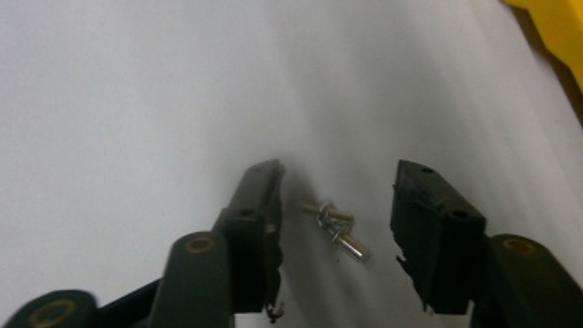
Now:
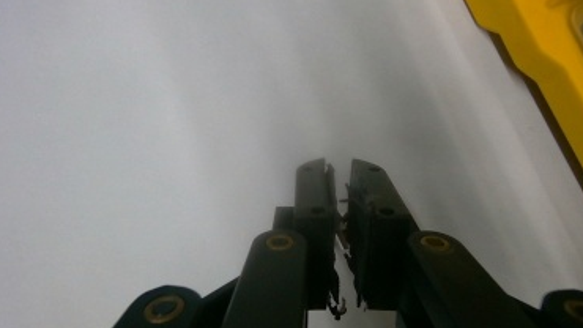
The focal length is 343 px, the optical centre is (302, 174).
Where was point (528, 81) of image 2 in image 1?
[558, 65]
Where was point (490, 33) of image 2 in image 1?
[515, 9]
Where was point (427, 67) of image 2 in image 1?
[441, 45]
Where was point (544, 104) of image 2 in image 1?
[573, 94]
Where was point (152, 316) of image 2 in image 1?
on the gripper
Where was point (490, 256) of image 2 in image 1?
hidden
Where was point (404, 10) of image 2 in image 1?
out of view
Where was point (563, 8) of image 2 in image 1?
out of view
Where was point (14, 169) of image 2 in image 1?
out of view
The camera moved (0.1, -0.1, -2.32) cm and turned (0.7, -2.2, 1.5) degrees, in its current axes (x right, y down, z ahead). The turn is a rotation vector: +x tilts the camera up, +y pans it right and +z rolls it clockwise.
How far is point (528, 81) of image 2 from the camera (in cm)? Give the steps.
Match in image 1: (558, 65)
Lens distortion: small
With the camera's turn undone = (558, 65) rotated by (-0.7, 2.2, -1.5) degrees = (575, 59)
Disparity in x = 575 − 528 = 47 px
Pixels from centre = 575 − 302 = 273 px
Depth = (focal length × move right − pixels from centre × move ahead) / disparity = (343 × 0.1 − 273 × (-2.32)) / 47 = (34.3 − (-633.36)) / 47 = 667.66 / 47 = 14.2 cm
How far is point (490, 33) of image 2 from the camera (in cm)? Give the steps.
Match in image 1: (515, 9)
Lens distortion: small
With the camera's turn undone = (515, 9) rotated by (-0.7, 2.2, -1.5) degrees = (528, 4)
Disparity in x = 528 − 490 = 38 px
Pixels from centre = 528 − 302 = 226 px
Depth = (focal length × move right − pixels from centre × move ahead) / disparity = (343 × 0.1 − 226 × (-2.32)) / 38 = (34.3 − (-524.32)) / 38 = 558.62 / 38 = 14.7 cm
